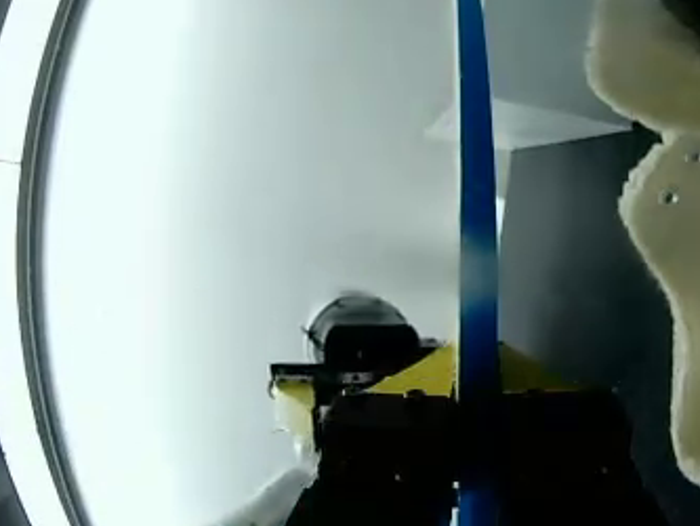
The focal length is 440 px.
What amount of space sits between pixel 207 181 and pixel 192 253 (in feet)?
0.873

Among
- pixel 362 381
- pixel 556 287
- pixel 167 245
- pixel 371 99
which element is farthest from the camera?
pixel 167 245

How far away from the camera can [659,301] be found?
0.797ft

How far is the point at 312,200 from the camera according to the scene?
1546 millimetres

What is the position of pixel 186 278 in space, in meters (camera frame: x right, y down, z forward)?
(-0.633, 0.077, 1.623)

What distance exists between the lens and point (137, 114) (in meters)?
1.543

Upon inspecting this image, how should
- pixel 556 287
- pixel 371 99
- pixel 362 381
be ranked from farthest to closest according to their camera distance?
1. pixel 371 99
2. pixel 556 287
3. pixel 362 381

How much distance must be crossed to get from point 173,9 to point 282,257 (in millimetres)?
1068

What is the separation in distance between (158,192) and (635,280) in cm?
163.4

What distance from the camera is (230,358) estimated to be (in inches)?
65.02

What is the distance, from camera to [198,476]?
172.9 cm

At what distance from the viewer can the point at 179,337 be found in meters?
1.657

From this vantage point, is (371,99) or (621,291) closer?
(621,291)

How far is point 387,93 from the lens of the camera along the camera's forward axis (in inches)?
57.81

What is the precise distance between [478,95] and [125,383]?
78.69 inches

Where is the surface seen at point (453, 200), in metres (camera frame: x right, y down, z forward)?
(0.358, -0.216, 1.511)

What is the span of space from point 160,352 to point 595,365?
169.1 cm

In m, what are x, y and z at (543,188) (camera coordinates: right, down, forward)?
(0.229, -0.088, 0.489)

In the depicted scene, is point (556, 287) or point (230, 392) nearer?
point (556, 287)

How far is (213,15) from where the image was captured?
146.7 cm

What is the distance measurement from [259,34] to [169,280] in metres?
0.965

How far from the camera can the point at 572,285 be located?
0.386 metres

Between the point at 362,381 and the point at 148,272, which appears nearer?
the point at 362,381
